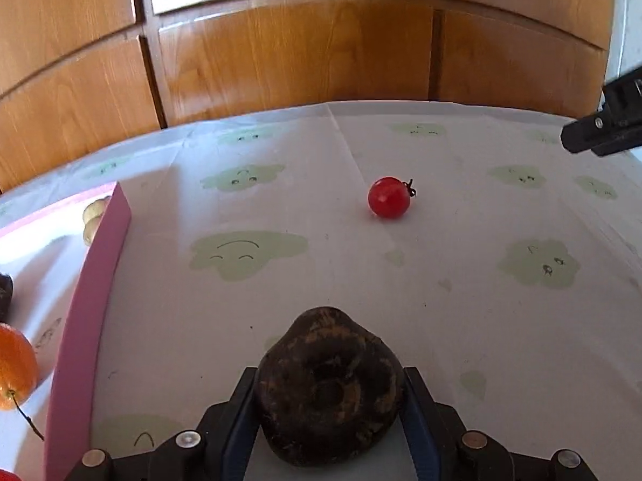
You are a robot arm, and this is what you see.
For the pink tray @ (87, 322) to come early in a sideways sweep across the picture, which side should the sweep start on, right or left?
left
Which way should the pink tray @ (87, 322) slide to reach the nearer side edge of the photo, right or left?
left
